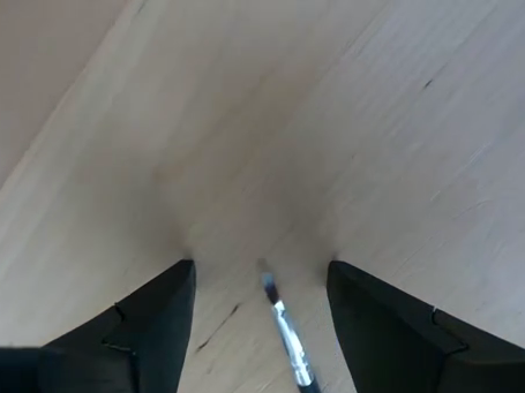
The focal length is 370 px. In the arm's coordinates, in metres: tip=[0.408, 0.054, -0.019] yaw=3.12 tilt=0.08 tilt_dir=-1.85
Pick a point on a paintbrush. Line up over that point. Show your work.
Paintbrush: at (306, 379)
Going straight down, the gripper lands at: (260, 276)
Gap right in the image ~ 0.012 m
Gap up in the image ~ -0.026 m
Image right, in the arm's axes = (cos(yaw), sin(yaw)) = (cos(3.12), sin(3.12)) = (-1.000, 0.022)
Image up, in the arm's axes = (-sin(yaw), cos(yaw)) = (-0.022, -1.000)
Move = gap right * image right + gap up * image up = 0.012 * (-1.000, 0.022) + (-0.026) * (-0.022, -1.000) = (-0.011, 0.026) m
New position = tip + move = (0.408, 0.054) + (-0.011, 0.026) = (0.397, 0.080) m
Length of the move = sqrt((-0.011)**2 + 0.026**2) = 0.028 m
Lined up to begin with (within 0.02 m)? 0.028 >= 0.02, so no
